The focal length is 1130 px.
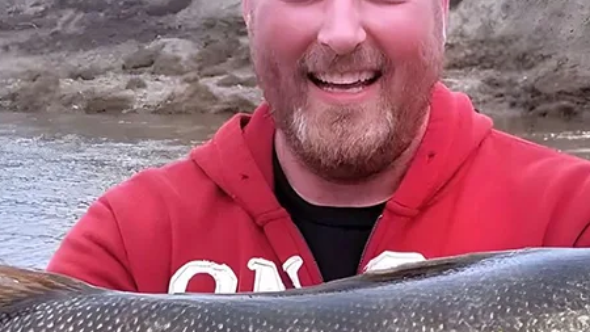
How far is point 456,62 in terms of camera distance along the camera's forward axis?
61.9 feet

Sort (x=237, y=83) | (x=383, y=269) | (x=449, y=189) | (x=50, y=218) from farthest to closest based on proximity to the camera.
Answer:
(x=237, y=83), (x=50, y=218), (x=449, y=189), (x=383, y=269)

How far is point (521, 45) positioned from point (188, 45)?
641 cm

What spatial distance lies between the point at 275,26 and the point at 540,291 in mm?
1140

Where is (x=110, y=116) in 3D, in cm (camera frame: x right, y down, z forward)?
(-321, -86, 1999)

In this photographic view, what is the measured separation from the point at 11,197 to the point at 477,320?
9.70 meters

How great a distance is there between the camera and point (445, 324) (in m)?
2.11

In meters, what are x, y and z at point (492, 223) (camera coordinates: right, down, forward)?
(0.49, 0.14, 2.78)

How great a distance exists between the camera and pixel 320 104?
9.45 feet

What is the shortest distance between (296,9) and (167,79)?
1803cm

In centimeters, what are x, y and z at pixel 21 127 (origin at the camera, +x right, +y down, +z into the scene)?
(-437, -60, 1832)

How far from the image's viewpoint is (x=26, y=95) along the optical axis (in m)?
22.2

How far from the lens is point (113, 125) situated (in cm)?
1826

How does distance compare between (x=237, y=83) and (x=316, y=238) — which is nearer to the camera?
(x=316, y=238)

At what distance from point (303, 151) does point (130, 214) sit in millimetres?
475

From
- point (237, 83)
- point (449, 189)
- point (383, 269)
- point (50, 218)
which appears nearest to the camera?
point (383, 269)

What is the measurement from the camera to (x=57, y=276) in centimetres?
246

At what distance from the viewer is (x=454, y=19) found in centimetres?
1988

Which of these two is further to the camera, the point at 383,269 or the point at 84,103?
the point at 84,103

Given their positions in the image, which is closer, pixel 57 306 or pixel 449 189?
pixel 57 306

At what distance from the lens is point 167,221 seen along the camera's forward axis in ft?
9.66

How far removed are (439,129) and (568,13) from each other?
1671 centimetres

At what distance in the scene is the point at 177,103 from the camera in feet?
65.0
